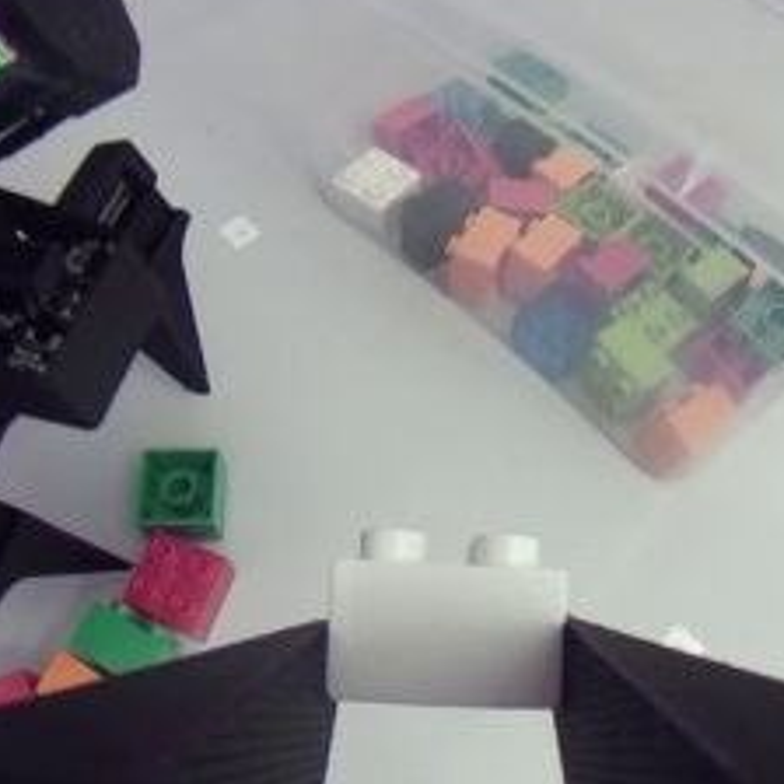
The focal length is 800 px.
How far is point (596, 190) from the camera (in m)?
0.230
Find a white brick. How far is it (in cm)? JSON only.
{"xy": [446, 652], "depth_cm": 10.0}
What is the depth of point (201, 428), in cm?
32.8
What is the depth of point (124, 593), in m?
0.273
